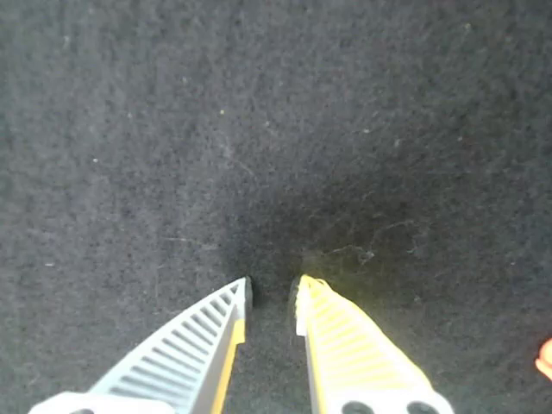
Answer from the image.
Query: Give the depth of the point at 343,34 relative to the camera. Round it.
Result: 0.10 m
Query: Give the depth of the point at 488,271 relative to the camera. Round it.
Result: 0.13 m
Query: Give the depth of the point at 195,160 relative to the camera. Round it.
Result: 0.12 m
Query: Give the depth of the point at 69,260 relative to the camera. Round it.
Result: 0.14 m
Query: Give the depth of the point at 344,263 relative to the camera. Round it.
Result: 0.13 m
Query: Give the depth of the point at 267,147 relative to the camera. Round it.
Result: 0.12 m
